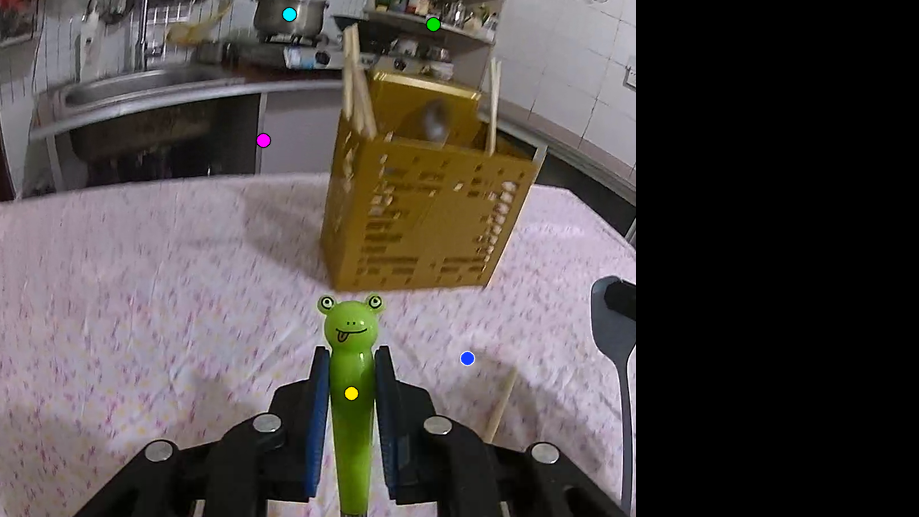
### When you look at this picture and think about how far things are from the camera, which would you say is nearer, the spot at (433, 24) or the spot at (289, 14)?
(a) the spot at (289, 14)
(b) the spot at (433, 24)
a

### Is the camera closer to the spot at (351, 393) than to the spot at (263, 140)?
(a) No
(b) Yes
b

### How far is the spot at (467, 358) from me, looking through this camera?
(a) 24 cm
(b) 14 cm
a

